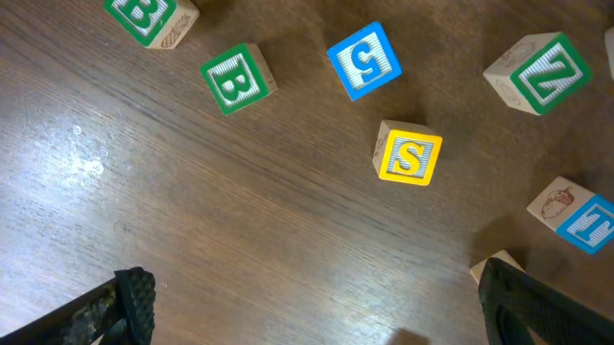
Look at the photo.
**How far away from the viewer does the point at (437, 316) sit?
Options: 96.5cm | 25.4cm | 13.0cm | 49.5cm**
25.4cm

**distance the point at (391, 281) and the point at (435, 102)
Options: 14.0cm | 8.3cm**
14.0cm

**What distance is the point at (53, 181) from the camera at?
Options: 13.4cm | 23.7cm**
23.7cm

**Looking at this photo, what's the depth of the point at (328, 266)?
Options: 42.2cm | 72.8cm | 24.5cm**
24.5cm

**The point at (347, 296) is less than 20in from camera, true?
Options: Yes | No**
Yes

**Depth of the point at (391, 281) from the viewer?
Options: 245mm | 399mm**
245mm

